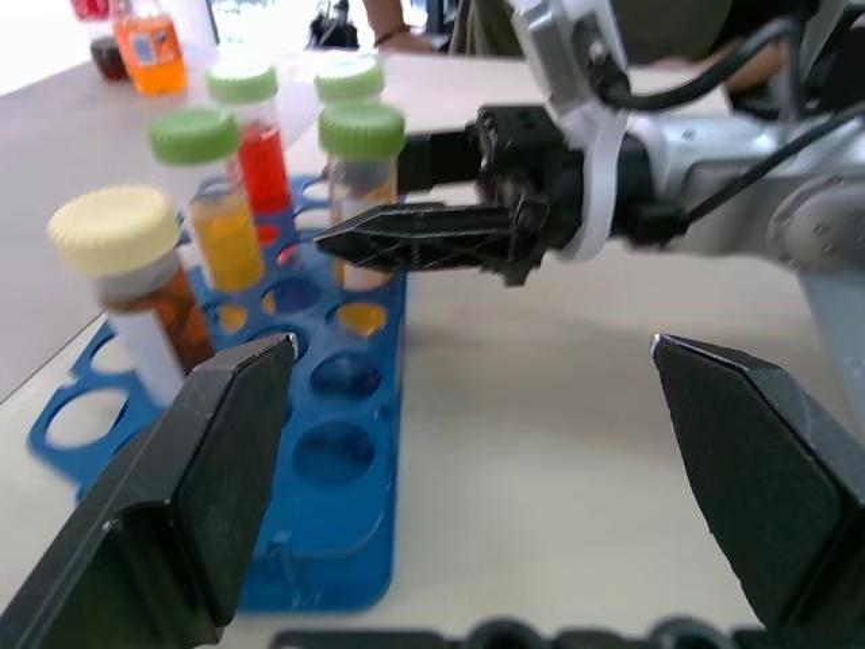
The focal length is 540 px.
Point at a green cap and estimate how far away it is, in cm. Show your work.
Pixel: (191, 135)
Edges: (150, 143), (238, 128)
Size in pixels = √((238 − 150)² + (143 − 128)²) = 89 px
Real size ≈ 3.4 cm
Depth = focal length × real size ÷ size in pixels = 540 × 3.4 ÷ 89 = 20.6 cm
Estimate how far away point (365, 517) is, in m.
0.17
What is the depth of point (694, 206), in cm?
22.1
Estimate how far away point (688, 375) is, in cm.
9.2
